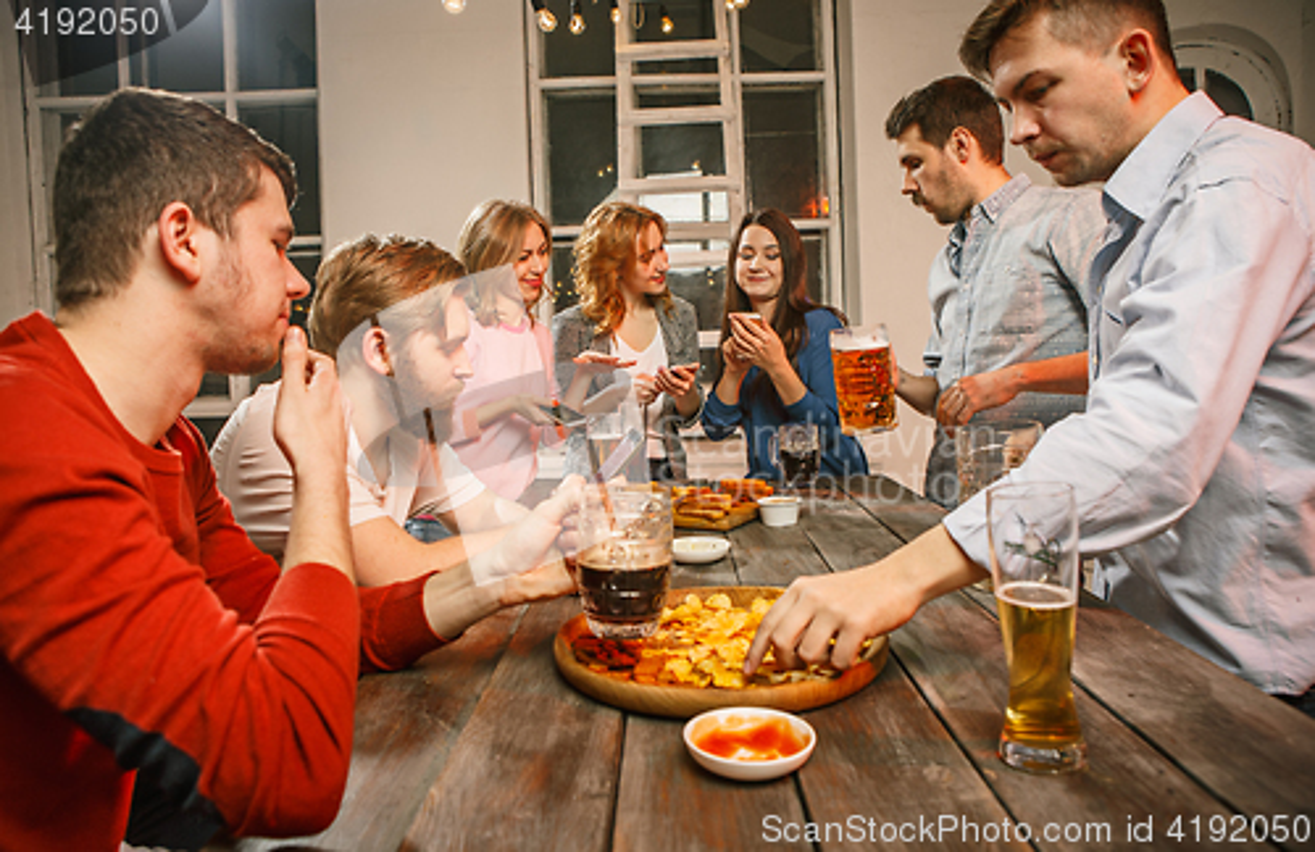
Estimate the physical length of the white ceramic bowl at x=742, y=763 from the picture. 96mm
How distant is the young man with short hair at x=992, y=277 from the wooden serving board at x=711, y=695? 1367mm
Longest visible extent of the wooden serving board at x=711, y=695? 262mm
wondering how long the pint glass of beer at x=1037, y=621 is 211mm
Please give distance of the white ceramic bowl at x=742, y=763 from the pint glass of beer at x=1037, y=621. 239mm
